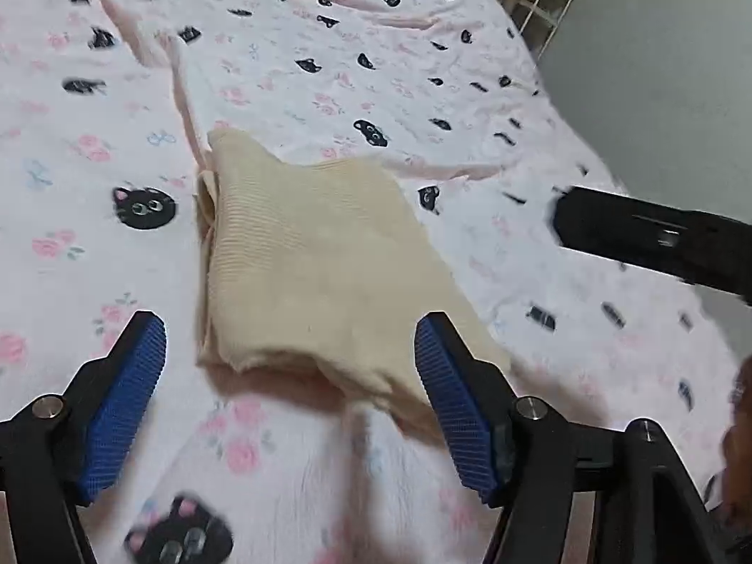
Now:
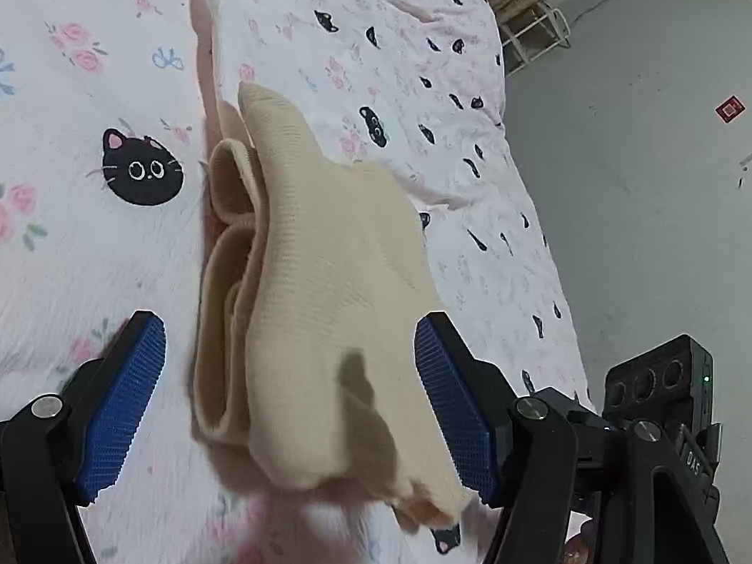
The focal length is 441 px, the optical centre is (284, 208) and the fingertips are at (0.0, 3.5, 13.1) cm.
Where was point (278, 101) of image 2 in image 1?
[231, 133]
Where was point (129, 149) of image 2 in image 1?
[133, 197]
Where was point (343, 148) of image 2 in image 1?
[323, 155]
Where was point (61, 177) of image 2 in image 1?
[89, 221]
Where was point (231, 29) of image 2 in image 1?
[201, 100]
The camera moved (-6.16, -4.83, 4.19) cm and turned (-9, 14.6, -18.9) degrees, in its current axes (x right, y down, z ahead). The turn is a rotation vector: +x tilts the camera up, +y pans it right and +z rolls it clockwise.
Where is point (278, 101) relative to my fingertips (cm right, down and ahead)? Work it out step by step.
Same point in image 1: (231, 133)
Lens distortion: small
Corrected for the turn = (231, 133) rotated by (9, -14.6, 18.9) degrees = (151, 19)
Disparity in x = 151 - 278 = -127 px
Pixels from centre = 151 - 284 = -133 px
Depth = (focal length * move right - pixels from centre * move ahead) / disparity = (441 * (-6.16) - (-133) * 4.19) / (-127) = (-2716.56 - (-557.27)) / (-127) = -2159.29 / (-127) = 17.0 cm
Right of the camera = (x - centre x) * depth / focal length = (278 - 284) * 17.0 / 441 = -0.2 cm
Down from the camera = (y - centre y) * depth / focal length = (101 - 208) * 17.0 / 441 = -4.1 cm
From the fingertips = (right, down, depth) - fingertips = (-0.2, -4.1, 17.0) - (0.0, 3.5, 13.1) = (-0.2, -7.6, 3.9) cm
Between the fingers? no
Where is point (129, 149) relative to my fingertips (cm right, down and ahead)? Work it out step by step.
Same point in image 1: (133, 197)
Lens distortion: small
Corrected for the turn = (133, 197) rotated by (9, -14.6, 18.9) degrees = (14, 44)
Disparity in x = 14 - 129 = -115 px
Pixels from centre = 14 - 284 = -270 px
Depth = (focal length * move right - pixels from centre * move ahead) / disparity = (441 * (-6.16) - (-270) * 4.19) / (-115) = (-2716.56 - (-1131.3)) / (-115) = -1585.26 / (-115) = 13.8 cm
Right of the camera ~ -5.1 cm
Down from the camera ~ -1.9 cm
From the fingertips = (right, down, depth) - fingertips = (-5.1, -1.9, 13.8) - (0.0, 3.5, 13.1) = (-5.1, -5.4, 0.7) cm
Between the fingers? no
